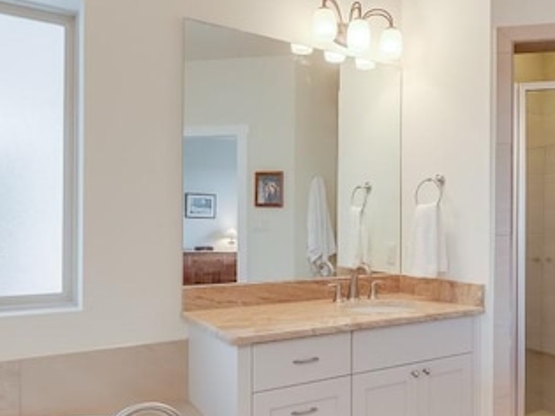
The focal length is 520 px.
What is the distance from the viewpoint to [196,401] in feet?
6.74

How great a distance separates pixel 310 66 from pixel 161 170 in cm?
92

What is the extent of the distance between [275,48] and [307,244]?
0.93 metres

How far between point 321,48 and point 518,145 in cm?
105

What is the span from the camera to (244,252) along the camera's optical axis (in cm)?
236

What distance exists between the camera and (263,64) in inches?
94.9

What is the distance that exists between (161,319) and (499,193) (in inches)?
60.1

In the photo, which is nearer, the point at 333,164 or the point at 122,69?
the point at 122,69

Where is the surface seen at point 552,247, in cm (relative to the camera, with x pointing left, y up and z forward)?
(-141, -20, 250)

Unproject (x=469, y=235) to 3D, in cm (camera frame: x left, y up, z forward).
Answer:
(-89, -13, 229)

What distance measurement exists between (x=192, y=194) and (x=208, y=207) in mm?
88

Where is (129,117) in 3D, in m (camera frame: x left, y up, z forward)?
(0.56, 0.35, 2.09)

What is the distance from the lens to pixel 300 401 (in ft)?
5.84

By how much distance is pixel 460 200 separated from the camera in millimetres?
2341

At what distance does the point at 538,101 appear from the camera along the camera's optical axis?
2343 mm

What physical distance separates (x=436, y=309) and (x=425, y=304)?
0.17m

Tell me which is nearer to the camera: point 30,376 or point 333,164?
point 30,376

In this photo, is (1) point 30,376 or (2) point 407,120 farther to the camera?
(2) point 407,120

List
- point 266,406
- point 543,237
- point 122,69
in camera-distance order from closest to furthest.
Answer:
point 266,406
point 122,69
point 543,237

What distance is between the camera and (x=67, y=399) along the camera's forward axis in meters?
1.93

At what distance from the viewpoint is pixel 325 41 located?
99.1 inches

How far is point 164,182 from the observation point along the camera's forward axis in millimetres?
2148

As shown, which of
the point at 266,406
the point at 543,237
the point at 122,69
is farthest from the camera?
the point at 543,237
